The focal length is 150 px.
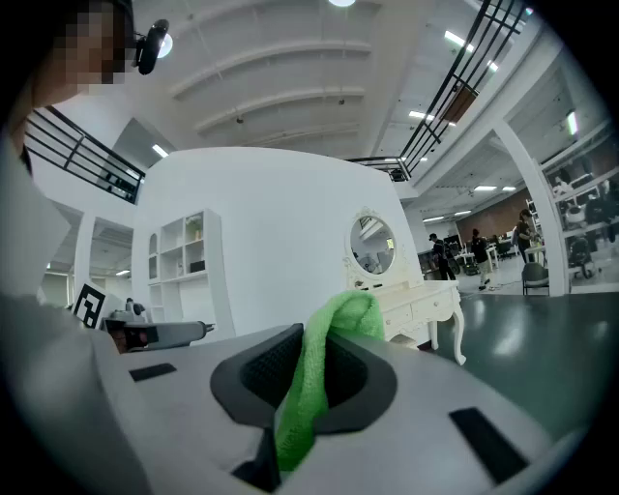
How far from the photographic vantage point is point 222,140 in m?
3.62

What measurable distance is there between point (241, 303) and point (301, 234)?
34.61 inches

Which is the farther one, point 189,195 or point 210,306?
point 189,195

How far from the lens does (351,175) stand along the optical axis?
150.8 centimetres

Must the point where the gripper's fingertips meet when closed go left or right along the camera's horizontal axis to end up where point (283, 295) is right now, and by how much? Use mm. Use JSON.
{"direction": "left", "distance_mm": 247}

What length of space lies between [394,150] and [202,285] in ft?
21.90

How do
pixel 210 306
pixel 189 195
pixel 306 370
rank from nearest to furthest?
pixel 306 370, pixel 210 306, pixel 189 195

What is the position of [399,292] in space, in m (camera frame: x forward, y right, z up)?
(1.124, 0.764, -0.367)

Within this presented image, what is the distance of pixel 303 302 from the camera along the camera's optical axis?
1.27 m

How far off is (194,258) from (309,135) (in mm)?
5267

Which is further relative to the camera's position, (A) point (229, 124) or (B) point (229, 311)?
(A) point (229, 124)

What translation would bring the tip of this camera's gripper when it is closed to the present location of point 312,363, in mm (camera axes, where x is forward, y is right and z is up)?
(-25, 8, -21)

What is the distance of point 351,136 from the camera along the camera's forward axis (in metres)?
4.55

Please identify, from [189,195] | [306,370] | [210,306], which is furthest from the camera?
[189,195]

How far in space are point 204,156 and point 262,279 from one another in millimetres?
2002

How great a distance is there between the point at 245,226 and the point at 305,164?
97.1 centimetres

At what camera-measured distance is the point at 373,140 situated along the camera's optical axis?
13.433ft

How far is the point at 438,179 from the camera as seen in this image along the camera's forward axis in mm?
2418

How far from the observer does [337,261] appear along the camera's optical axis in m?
1.34

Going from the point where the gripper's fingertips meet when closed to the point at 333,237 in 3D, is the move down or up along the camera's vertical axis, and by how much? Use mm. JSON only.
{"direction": "up", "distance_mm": 176}

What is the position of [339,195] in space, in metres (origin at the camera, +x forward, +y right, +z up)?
(1.457, 0.296, 0.571)

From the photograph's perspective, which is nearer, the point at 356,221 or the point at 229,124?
the point at 356,221

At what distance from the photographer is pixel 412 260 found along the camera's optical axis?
4.231ft

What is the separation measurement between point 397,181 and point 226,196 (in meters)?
4.17

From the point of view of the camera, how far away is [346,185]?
4.864 ft

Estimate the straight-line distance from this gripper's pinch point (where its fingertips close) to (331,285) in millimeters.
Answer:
1234

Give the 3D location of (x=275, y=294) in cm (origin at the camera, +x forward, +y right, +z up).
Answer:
(128.4, -33.5, -40.7)
